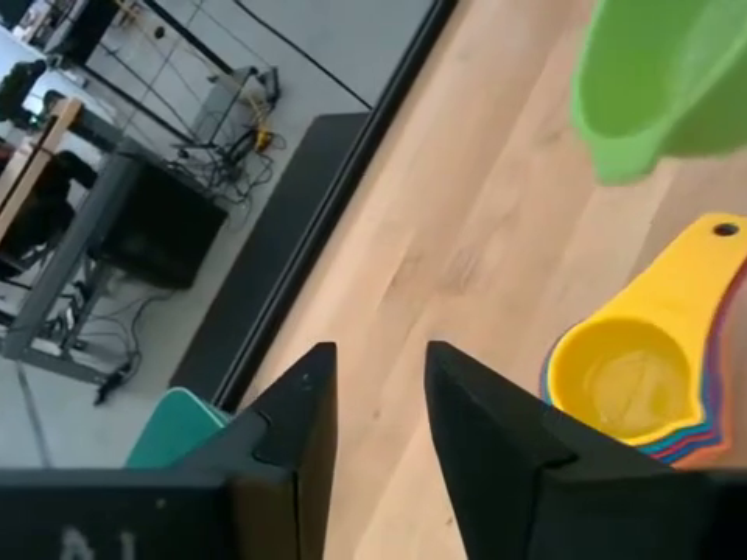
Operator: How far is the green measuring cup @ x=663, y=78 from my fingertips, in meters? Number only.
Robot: 0.11
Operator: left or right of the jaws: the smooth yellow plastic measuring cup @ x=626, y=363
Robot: right
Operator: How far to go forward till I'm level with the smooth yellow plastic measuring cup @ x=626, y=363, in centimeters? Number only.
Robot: 14
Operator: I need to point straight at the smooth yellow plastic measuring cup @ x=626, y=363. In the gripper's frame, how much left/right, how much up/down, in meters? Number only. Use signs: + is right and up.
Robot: [0.14, -0.07]
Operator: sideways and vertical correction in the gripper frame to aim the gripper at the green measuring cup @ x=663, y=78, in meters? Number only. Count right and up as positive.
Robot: [0.08, 0.06]
